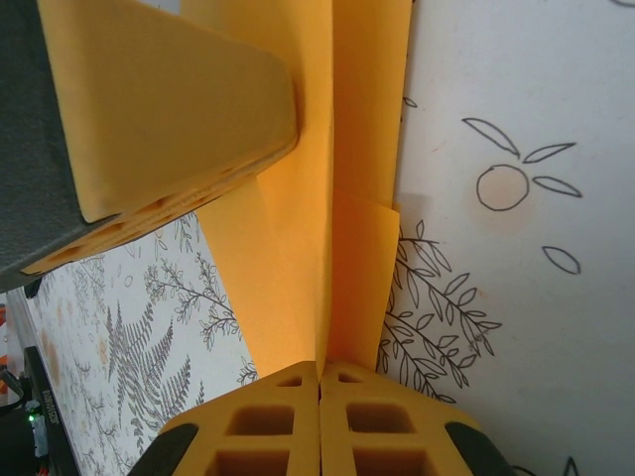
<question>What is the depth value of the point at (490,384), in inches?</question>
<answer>2.7 in.</answer>
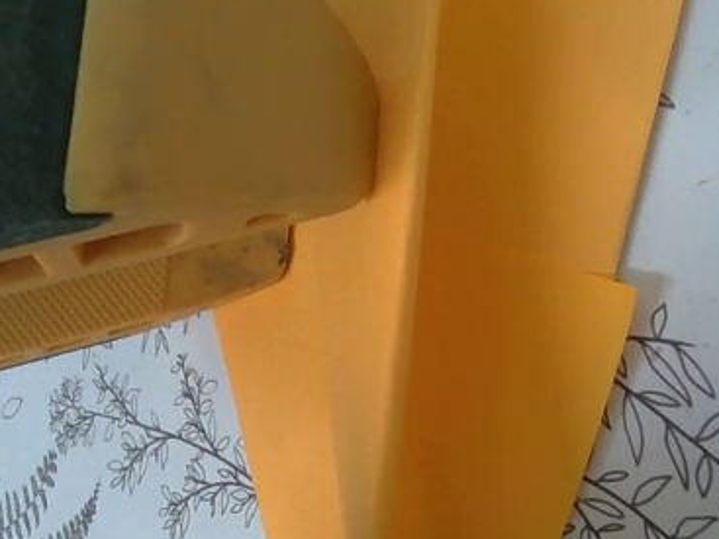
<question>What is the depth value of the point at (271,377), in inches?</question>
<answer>5.0 in.</answer>
